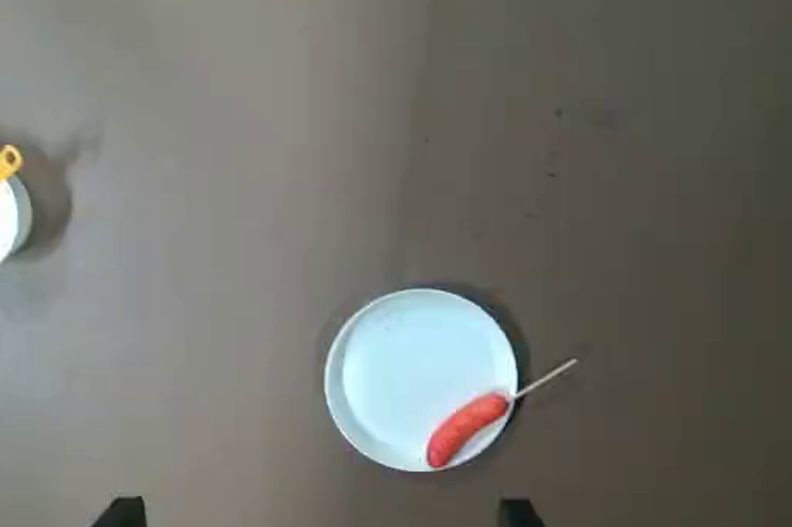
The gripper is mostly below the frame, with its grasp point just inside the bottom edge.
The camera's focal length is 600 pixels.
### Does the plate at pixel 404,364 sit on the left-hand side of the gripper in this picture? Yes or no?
no

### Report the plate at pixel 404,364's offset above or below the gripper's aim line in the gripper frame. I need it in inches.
down: 2.4 in

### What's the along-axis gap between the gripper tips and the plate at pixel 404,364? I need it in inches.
16.5 in

